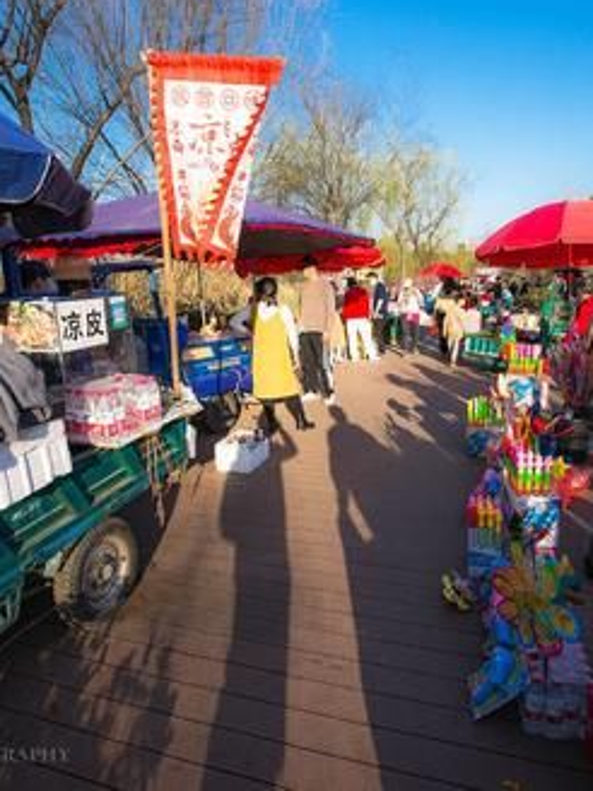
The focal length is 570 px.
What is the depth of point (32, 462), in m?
2.60
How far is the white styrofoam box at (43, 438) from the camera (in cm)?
274.0
